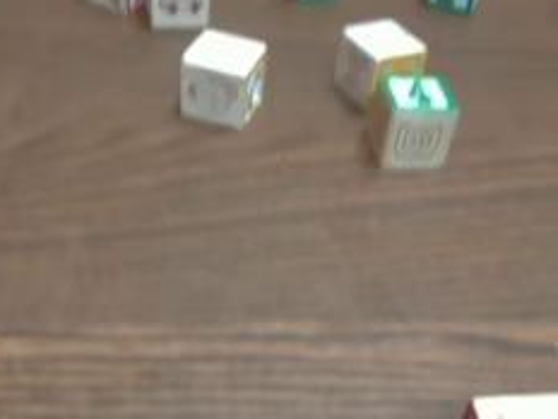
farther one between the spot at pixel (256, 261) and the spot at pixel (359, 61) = the spot at pixel (359, 61)
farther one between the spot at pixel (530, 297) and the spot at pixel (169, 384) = the spot at pixel (530, 297)
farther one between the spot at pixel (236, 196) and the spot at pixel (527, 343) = the spot at pixel (236, 196)
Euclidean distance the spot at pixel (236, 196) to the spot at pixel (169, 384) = 4.0 inches
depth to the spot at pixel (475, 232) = 12.7 inches
